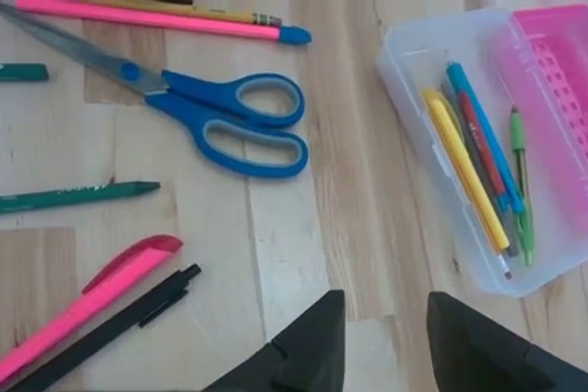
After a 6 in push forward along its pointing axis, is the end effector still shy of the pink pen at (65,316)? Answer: nope
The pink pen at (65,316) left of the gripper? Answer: yep
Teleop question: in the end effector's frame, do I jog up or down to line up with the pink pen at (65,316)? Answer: down
